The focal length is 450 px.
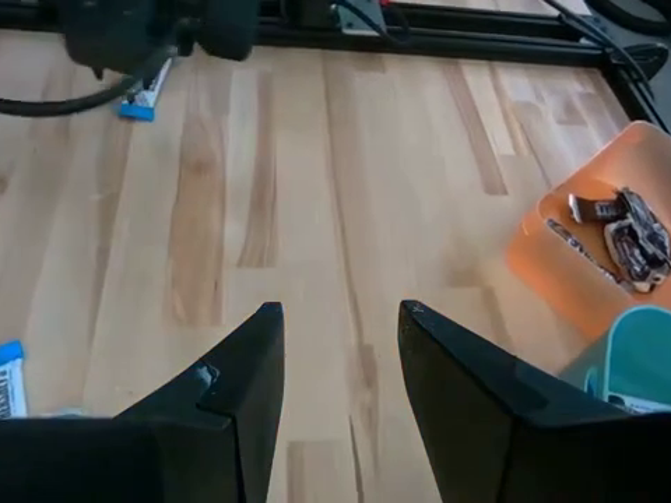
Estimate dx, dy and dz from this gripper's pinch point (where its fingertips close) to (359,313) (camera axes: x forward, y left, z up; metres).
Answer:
(0.239, -0.014, -0.030)

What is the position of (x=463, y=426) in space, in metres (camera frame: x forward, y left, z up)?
(0.075, -0.021, -0.028)

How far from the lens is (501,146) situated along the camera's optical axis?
1.550 feet

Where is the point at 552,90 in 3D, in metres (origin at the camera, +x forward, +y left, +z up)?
(0.537, -0.250, 0.187)

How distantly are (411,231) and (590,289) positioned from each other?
14.0cm

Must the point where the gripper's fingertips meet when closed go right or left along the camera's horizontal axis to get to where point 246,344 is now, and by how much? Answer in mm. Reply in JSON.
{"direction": "left", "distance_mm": 20}

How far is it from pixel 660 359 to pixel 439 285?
6.16 inches

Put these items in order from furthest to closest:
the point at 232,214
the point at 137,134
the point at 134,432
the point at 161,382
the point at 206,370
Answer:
the point at 137,134
the point at 232,214
the point at 161,382
the point at 206,370
the point at 134,432

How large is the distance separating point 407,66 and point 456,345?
1.617 ft

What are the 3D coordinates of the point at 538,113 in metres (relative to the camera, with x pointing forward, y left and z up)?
(0.509, -0.222, 0.151)

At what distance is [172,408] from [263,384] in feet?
0.063

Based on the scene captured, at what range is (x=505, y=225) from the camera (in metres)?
0.417

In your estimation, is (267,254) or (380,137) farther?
(380,137)

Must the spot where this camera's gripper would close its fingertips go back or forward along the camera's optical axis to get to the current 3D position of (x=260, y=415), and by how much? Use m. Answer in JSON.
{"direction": "back", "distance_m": 0.036}

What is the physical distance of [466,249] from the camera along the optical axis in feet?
1.300

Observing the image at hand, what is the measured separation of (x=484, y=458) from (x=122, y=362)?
286 mm

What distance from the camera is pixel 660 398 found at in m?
0.347

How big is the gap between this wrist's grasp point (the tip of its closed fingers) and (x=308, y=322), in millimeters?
232

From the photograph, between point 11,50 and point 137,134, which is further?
point 11,50

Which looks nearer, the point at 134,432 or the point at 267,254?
the point at 134,432

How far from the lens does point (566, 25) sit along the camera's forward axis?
0.572m

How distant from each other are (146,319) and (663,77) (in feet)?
8.641

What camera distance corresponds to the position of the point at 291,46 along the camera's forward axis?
1.638 feet

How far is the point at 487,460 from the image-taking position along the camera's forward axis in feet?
0.224

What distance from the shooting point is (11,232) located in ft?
1.088

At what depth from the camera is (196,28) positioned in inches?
11.98

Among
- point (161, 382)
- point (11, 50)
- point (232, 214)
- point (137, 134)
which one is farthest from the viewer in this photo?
point (11, 50)
